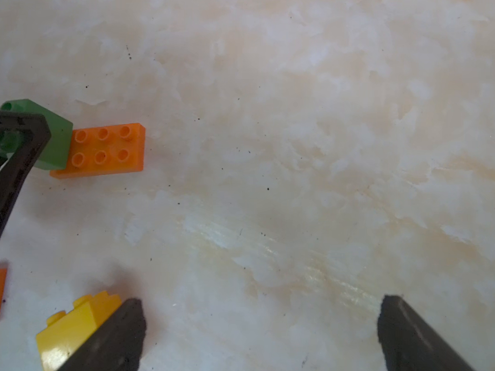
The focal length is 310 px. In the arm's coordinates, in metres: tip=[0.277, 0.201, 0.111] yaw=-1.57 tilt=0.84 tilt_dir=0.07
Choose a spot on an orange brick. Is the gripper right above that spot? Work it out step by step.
Orange brick: pixel (106, 149)
Going straight down, the gripper lands at: (273, 294)
Offset right in the picture ≈ -0.115 m
Offset up in the picture ≈ 0.086 m
Picture right, in the arm's axes = (cos(yaw), sin(yaw)) = (cos(-1.57), sin(-1.57)) = (0.001, -1.000)
Picture up, in the arm's axes = (-sin(yaw), cos(yaw)) = (1.000, 0.001)
Move = offset right × picture right + offset up × picture up = -0.115 × (0.001, -1.000) + 0.086 × (1.000, 0.001) = (0.086, 0.115) m
New position = tip + move = (0.277, 0.201) + (0.086, 0.115) = (0.363, 0.316) m
Length of the move = √(0.086² + 0.115²) = 0.144 m
Lined up (within 0.02 m)? 0.144 ≥ 0.02, so no
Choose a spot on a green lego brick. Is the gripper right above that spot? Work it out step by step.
Green lego brick: pixel (6, 139)
Going straight down, the gripper lands at: (273, 294)
Offset right in the picture ≈ -0.143 m
Offset up in the picture ≈ 0.074 m
Picture right, in the arm's axes = (cos(yaw), sin(yaw)) = (cos(-1.57), sin(-1.57)) = (0.001, -1.000)
Picture up, in the arm's axes = (-sin(yaw), cos(yaw)) = (1.000, 0.001)
Move = offset right × picture right + offset up × picture up = -0.143 × (0.001, -1.000) + 0.074 × (1.000, 0.001) = (0.074, 0.143) m
New position = tip + move = (0.277, 0.201) + (0.074, 0.143) = (0.351, 0.344) m
Length of the move = √(0.074² + 0.143²) = 0.161 m
Lined up (within 0.02 m)? 0.161 ≥ 0.02, so no
